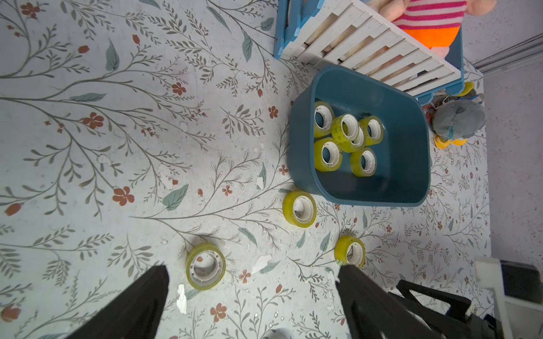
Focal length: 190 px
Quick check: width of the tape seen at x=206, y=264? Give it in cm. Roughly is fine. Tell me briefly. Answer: 4 centimetres
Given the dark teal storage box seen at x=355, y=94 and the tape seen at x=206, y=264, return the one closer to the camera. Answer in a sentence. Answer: The tape sits closer.
